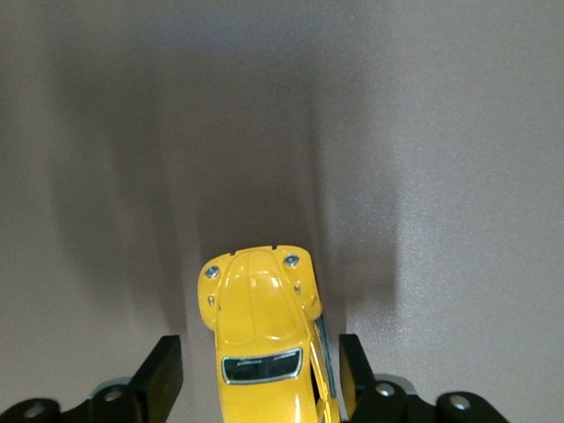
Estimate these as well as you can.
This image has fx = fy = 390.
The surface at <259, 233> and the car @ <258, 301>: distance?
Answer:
about 0.04 metres
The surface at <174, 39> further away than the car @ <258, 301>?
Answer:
yes
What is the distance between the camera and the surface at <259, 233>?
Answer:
about 0.16 metres
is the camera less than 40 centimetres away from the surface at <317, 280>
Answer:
yes
